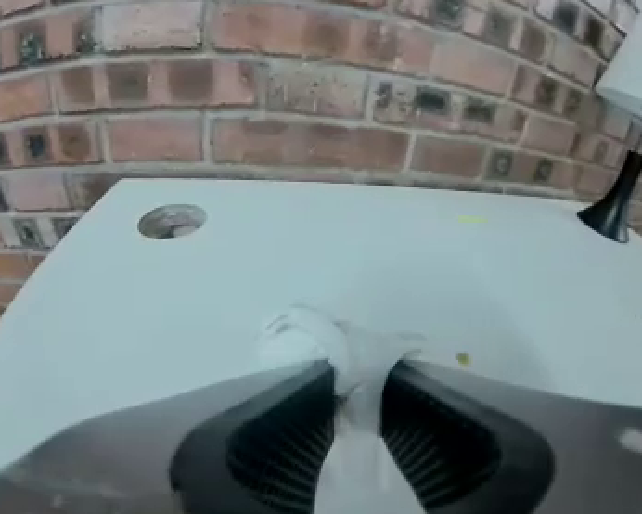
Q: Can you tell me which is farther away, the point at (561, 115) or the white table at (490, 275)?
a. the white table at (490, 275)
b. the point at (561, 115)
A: b
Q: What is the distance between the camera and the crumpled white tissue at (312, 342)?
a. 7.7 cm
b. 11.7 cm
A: b
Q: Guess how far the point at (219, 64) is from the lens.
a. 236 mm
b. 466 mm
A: a
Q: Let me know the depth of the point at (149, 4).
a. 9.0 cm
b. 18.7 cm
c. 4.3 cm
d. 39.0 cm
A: b
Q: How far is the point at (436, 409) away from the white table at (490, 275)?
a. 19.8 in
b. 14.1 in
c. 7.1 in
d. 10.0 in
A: c
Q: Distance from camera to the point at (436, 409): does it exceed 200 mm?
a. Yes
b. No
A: b
